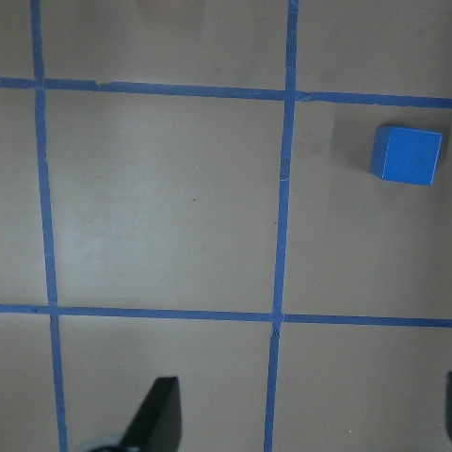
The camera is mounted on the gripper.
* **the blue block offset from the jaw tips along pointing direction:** 25.8 centimeters.
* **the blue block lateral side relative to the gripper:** Right.
